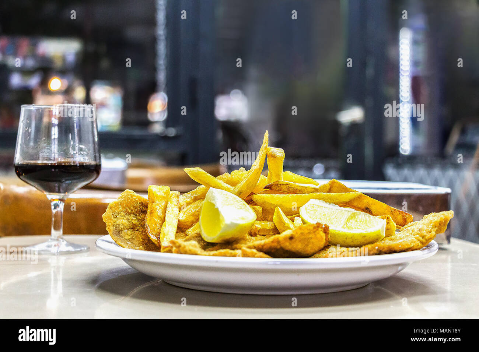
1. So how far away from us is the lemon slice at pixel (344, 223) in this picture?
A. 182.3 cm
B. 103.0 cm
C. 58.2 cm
C
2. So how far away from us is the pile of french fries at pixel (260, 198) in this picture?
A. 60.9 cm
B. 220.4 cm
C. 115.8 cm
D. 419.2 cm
A
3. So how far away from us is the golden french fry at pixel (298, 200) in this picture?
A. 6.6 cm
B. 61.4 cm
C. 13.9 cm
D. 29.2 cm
B
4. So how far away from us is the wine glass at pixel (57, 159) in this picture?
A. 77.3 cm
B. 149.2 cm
A
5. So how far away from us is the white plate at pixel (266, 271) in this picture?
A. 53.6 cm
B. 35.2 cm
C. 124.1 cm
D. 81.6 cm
A
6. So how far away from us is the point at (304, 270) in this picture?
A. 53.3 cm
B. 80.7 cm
A
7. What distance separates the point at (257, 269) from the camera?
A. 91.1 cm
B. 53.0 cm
B
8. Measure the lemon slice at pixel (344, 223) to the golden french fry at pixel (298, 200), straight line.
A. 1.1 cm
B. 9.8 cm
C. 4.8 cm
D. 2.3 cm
C
